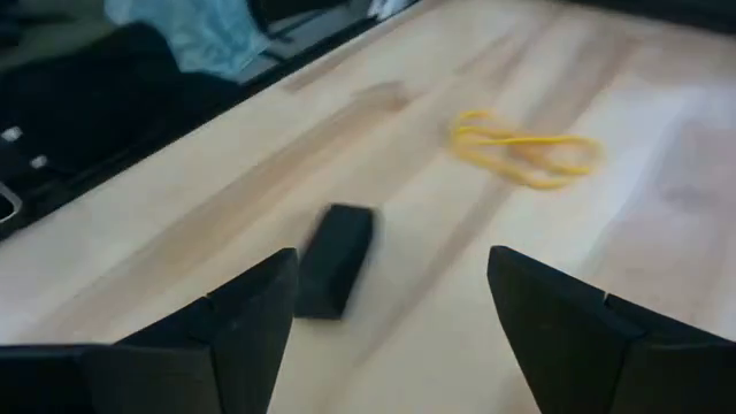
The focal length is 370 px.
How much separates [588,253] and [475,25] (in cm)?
23.1

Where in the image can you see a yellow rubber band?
[526,147]

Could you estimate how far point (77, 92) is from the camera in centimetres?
22.9

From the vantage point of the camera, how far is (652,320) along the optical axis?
0.066 meters

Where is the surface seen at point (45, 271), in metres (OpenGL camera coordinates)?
(-0.159, -0.033, -0.185)

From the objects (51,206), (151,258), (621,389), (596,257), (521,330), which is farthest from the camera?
(51,206)

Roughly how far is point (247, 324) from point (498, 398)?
0.331 ft

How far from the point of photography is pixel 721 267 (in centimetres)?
15.2

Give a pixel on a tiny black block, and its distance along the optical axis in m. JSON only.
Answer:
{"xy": [335, 261], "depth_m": 0.144}

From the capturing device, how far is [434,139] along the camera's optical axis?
22.2 cm

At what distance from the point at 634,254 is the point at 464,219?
73mm

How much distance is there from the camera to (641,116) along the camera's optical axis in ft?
0.716

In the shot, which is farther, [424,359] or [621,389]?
[424,359]

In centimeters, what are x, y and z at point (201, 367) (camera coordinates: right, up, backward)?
(-2.4, -2.3, -5.4)

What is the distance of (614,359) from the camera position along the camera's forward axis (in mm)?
62

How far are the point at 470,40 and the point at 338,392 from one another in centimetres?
27.4

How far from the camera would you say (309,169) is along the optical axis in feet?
0.705

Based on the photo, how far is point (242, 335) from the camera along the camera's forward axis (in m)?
0.067

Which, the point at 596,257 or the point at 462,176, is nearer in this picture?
the point at 596,257
